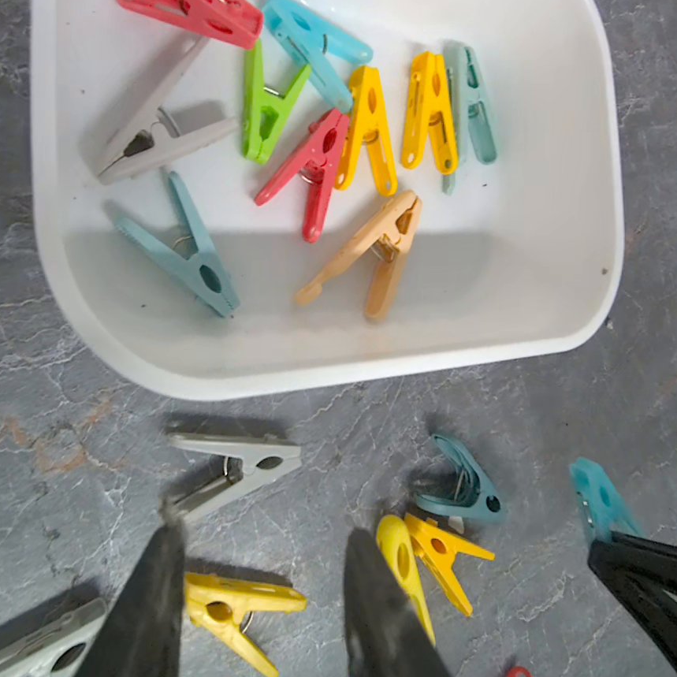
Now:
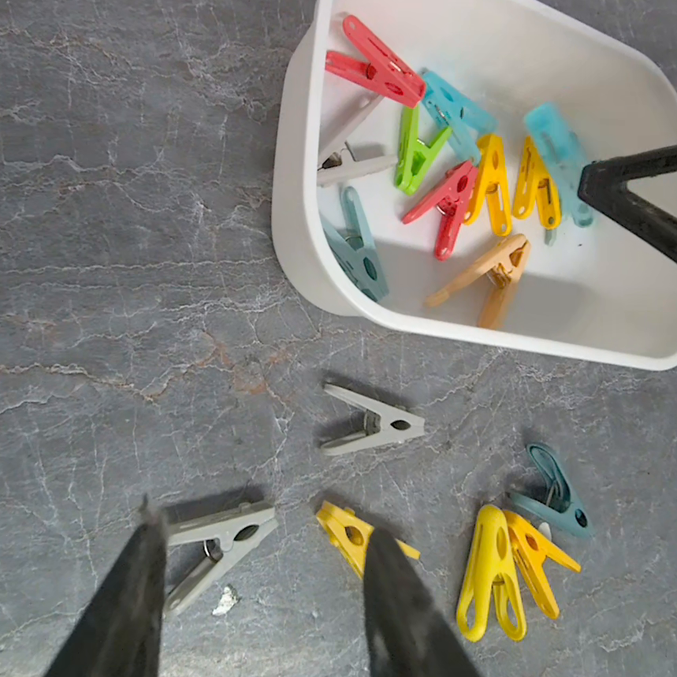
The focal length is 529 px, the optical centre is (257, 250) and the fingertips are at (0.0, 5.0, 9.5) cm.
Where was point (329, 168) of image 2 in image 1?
[136, 154]
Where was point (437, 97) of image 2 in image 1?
[288, 26]
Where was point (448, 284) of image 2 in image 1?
[320, 272]
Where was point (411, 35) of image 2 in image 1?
out of view
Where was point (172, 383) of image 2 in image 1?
out of view
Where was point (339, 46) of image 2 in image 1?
out of view
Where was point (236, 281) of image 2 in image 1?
[24, 329]
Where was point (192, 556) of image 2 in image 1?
out of view
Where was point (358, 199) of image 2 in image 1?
[185, 188]
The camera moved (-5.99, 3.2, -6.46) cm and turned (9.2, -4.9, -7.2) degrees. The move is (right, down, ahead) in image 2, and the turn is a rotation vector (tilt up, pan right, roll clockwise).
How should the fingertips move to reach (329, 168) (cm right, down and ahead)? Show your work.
In image 1: (136, 154)
Lens distortion: small
Without the rotation = (136, 154) rotated by (-9.2, 4.9, 7.2) degrees = (192, 229)
Disparity in x = 192 − 329 = -137 px
Pixels from centre = 192 − 257 = -65 px
Depth = (focal length × move right − pixels from centre × move ahead) / disparity = (529 × (-5.99) − (-65) × (-6.46)) / (-137) = (-3168.71 − 419.9) / (-137) = -3588.61 / (-137) = 26.2 cm
Right of the camera ≈ 3.5 cm
Down from the camera ≈ -3.8 cm
From the fingertips = (right, down, depth) − fingertips = (3.5, -3.8, 26.2) − (0.0, 5.0, 9.5) = (3.5, -8.8, 16.7) cm
Would the fingertips close on that exact spot? no
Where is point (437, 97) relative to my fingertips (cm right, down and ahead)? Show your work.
In image 1: (288, 26)
Lens distortion: small
Without the rotation = (288, 26) rotated by (-9.2, 4.9, 7.2) degrees = (353, 127)
Disparity in x = 353 − 437 = -84 px
Pixels from centre = 353 − 257 = 96 px
Depth = (focal length × move right − pixels from centre × move ahead) / disparity = (529 × (-5.99) − 96 × (-6.46)) / (-84) = (-3168.71 − (-620.16)) / (-84) = -2548.55 / (-84) = 30.3 cm
Right of the camera ≈ 10.3 cm
Down from the camera ≈ -8.2 cm
From the fingertips = (right, down, depth) − fingertips = (10.3, -8.2, 30.3) − (0.0, 5.0, 9.5) = (10.3, -13.2, 20.8) cm
Would the fingertips close on that exact spot? no
